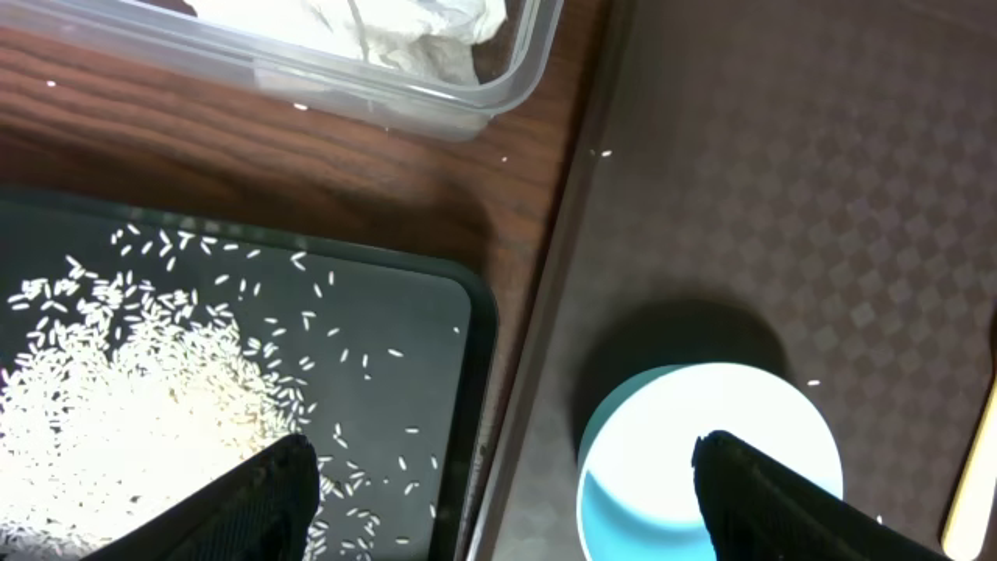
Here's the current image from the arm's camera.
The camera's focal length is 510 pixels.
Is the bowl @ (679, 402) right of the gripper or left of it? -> right
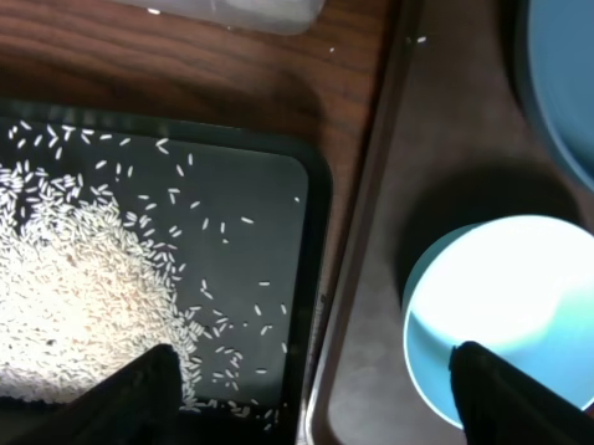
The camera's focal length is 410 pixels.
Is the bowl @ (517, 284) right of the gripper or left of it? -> right
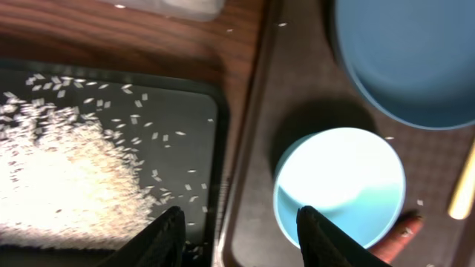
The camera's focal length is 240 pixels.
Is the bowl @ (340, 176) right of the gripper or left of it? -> right
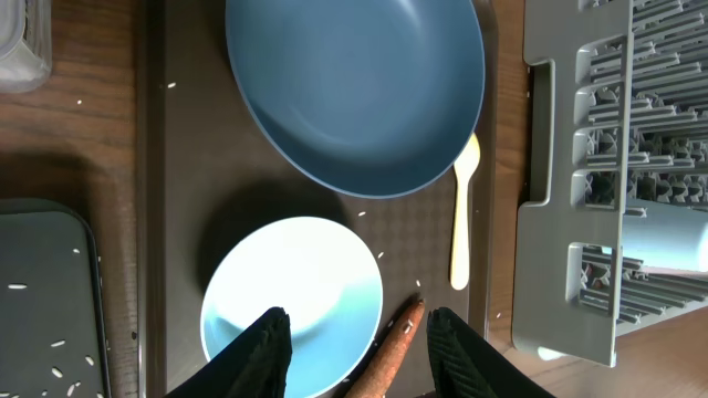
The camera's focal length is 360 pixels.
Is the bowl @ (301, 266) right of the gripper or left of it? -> left
